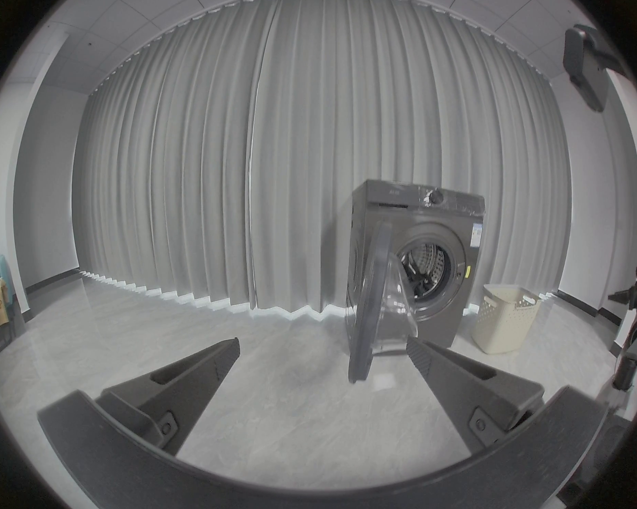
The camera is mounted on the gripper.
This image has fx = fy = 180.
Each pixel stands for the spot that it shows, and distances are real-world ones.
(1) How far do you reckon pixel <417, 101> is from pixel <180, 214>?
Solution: Around 1885 millimetres.
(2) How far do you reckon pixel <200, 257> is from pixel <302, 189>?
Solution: Around 913 millimetres.
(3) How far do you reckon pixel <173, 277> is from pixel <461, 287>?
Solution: Around 1981 millimetres.
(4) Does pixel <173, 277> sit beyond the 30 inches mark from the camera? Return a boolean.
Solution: True
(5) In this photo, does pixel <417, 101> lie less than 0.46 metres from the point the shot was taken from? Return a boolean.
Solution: False
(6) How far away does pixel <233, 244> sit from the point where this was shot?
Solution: Around 1140 millimetres.
